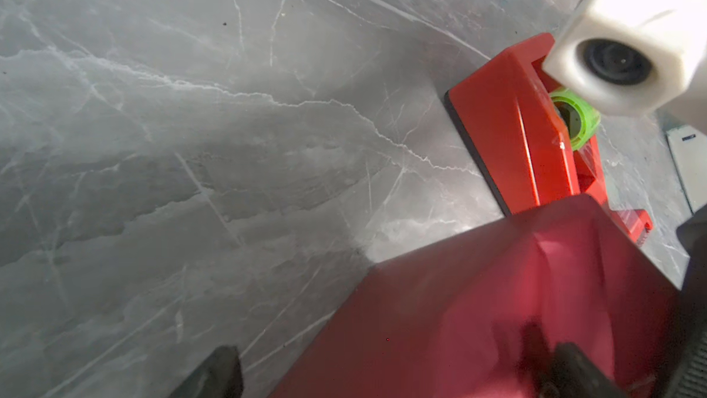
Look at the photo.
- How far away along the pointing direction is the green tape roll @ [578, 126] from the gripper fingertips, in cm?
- 16.8 cm
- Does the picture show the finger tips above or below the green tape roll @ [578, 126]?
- Below
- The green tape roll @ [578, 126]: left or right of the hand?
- Right
